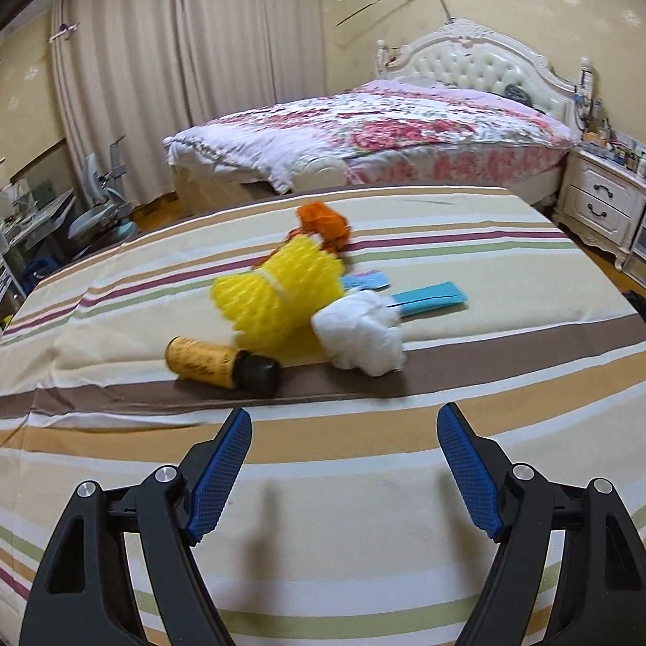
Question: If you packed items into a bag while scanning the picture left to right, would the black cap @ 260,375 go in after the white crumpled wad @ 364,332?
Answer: no

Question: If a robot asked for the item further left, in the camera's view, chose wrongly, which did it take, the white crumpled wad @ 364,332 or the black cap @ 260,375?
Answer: the white crumpled wad

